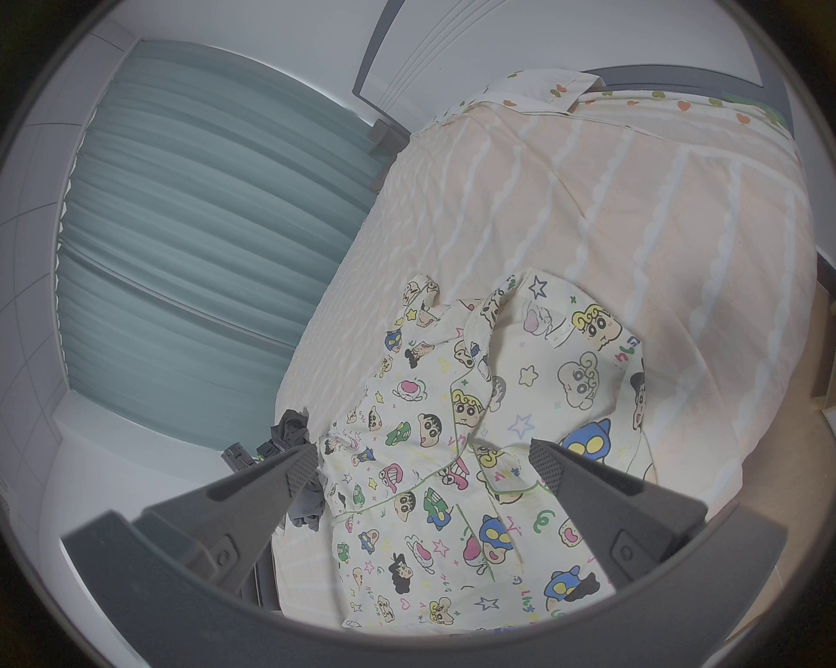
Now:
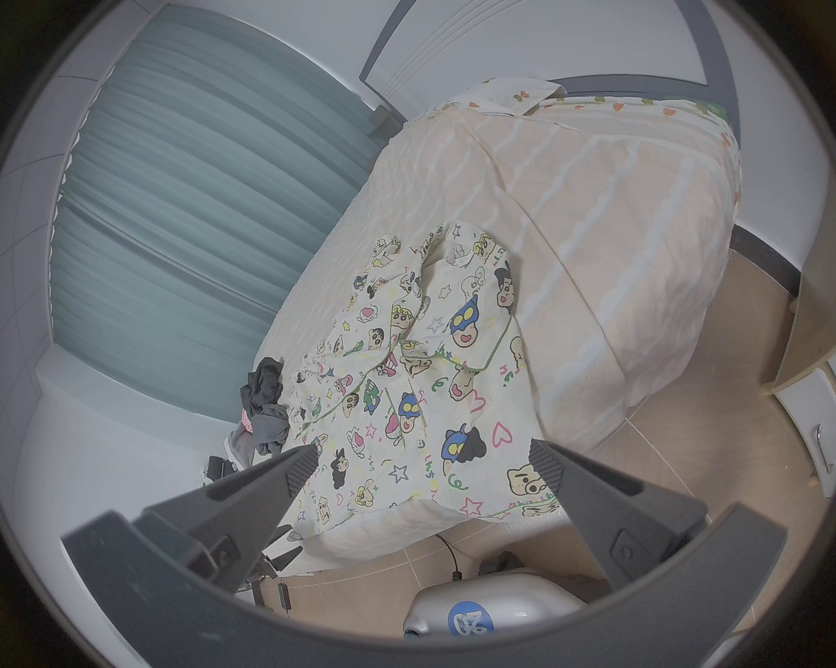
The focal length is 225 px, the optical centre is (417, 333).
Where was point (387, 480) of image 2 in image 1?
[471, 607]
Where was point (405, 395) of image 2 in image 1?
[488, 519]
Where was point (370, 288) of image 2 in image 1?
[409, 353]
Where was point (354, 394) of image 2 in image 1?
[409, 494]
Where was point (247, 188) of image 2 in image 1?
[249, 223]
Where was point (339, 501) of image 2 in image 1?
[405, 606]
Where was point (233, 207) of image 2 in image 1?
[236, 244]
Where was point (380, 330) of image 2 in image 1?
[435, 418]
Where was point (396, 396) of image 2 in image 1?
[475, 517]
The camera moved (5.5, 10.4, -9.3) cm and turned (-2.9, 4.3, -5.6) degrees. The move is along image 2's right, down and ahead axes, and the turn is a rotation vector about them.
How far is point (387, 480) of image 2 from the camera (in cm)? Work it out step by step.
In image 1: (471, 607)
Lens distortion: too large to triangulate
Depth by eye ≈ 25.0 cm
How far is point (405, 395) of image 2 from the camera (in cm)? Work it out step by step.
In image 1: (488, 519)
Lens distortion: too large to triangulate
Depth by eye ≈ 29.1 cm
